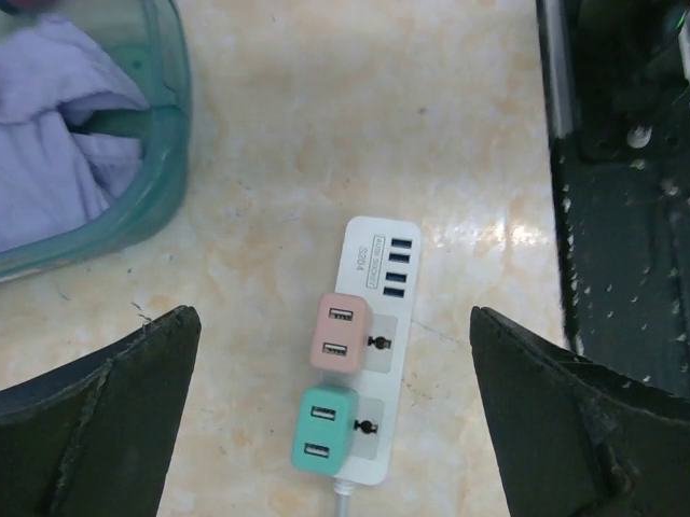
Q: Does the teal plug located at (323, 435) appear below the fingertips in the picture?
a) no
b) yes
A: b)
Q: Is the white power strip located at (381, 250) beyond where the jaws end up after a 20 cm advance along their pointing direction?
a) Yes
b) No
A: b)
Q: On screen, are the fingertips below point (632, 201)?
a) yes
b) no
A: a)
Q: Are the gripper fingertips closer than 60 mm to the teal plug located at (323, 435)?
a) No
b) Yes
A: a)
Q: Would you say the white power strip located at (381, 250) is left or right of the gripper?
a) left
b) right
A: b)
